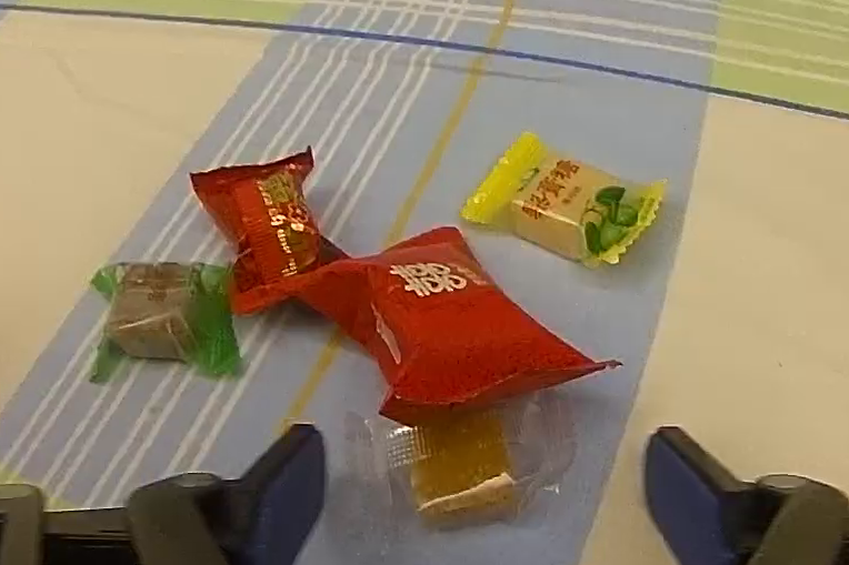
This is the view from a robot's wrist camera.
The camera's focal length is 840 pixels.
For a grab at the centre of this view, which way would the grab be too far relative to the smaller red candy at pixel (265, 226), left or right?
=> right
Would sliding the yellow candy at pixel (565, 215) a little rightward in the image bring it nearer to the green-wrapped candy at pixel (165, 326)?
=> no
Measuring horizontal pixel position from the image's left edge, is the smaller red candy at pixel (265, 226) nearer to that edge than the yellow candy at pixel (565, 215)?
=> yes
